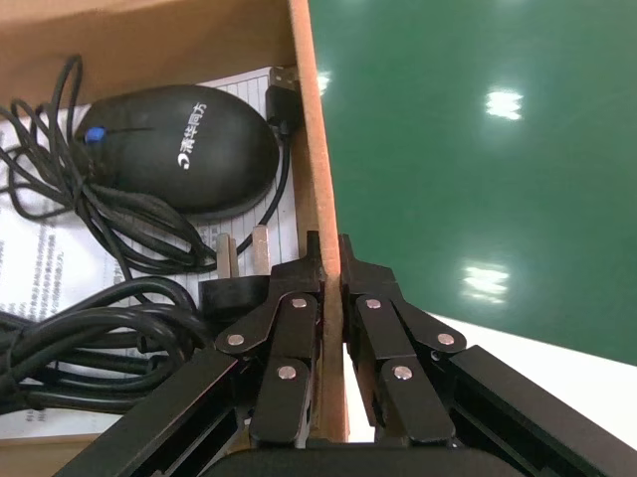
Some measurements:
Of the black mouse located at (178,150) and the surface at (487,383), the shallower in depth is the surface at (487,383).
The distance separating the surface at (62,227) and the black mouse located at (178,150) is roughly 8.5 cm.
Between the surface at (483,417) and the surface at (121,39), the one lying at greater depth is the surface at (121,39).
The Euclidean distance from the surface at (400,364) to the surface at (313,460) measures 3.2 cm.
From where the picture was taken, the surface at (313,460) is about 6.5 cm away.
